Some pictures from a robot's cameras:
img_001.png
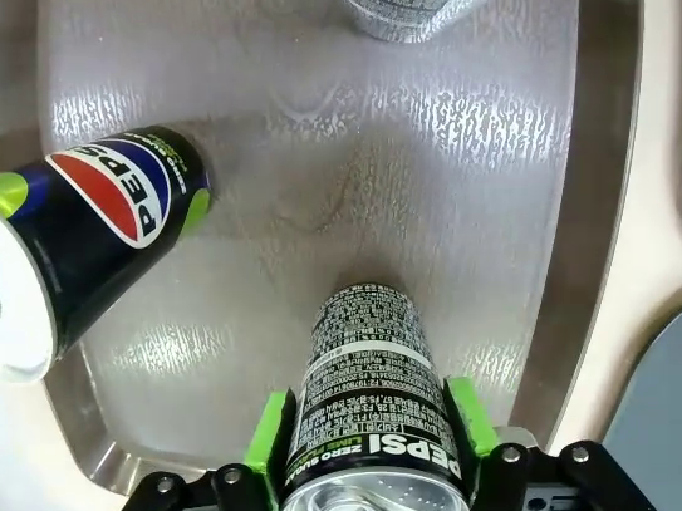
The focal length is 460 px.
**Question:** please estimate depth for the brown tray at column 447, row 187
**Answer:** 7.4 inches

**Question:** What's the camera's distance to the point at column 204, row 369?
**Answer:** 9.2 inches

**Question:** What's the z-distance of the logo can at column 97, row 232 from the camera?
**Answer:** 4.2 inches

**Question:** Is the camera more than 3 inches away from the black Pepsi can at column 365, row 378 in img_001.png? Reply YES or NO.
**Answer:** YES

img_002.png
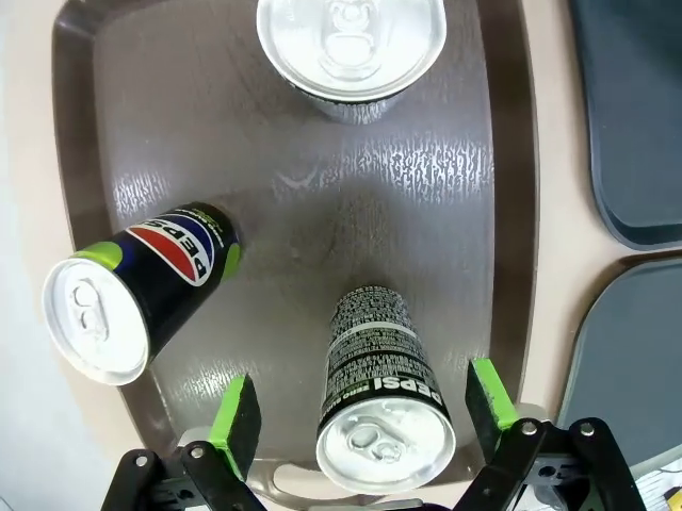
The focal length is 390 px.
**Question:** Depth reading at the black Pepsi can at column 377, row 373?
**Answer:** 5.4 inches

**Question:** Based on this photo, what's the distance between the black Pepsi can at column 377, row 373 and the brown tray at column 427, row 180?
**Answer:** 4.8 inches

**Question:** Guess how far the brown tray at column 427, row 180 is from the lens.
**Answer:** 8.5 inches

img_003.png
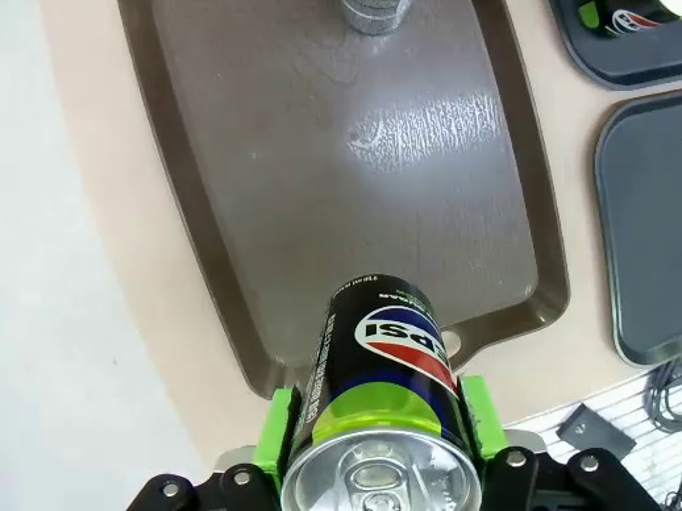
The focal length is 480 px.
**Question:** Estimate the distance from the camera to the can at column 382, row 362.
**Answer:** 5.2 inches

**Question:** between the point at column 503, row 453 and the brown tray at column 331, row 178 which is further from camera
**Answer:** The brown tray at column 331, row 178

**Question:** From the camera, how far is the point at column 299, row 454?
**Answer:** 4.2 inches

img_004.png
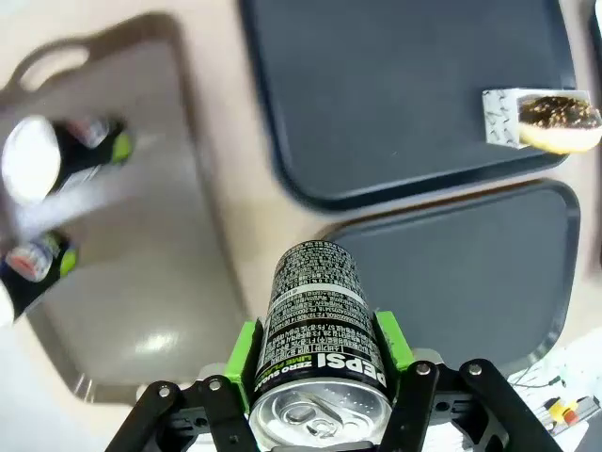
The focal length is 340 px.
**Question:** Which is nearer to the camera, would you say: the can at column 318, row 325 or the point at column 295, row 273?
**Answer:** The can at column 318, row 325

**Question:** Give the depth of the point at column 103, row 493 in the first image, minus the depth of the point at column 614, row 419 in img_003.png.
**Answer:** -12.4 inches

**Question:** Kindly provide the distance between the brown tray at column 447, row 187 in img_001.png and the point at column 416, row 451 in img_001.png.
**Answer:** 4.7 inches

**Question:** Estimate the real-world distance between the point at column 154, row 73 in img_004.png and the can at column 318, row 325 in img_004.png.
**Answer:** 10.1 inches

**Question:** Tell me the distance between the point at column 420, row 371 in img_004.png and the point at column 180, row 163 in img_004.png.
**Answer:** 10.2 inches

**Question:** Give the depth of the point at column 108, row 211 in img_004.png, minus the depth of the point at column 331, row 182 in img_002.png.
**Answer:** 3.0 inches

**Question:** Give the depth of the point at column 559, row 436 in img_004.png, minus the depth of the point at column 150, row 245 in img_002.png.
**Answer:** 22.5 inches

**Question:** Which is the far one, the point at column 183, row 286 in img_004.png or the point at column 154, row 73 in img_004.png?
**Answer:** The point at column 183, row 286 in img_004.png

